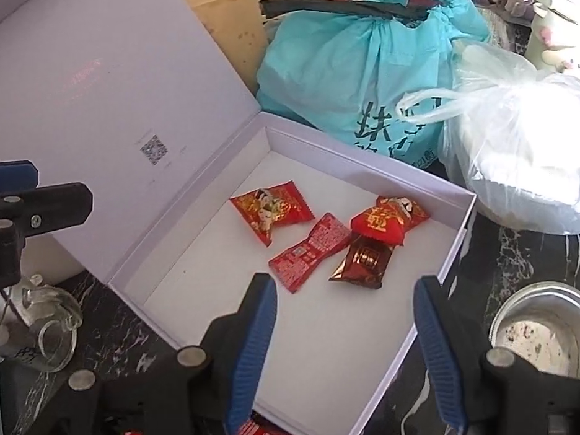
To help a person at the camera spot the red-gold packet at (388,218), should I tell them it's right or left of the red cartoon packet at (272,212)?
right
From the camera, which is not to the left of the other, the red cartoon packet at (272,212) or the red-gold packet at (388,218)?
the red-gold packet
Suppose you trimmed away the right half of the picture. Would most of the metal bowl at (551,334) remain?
no
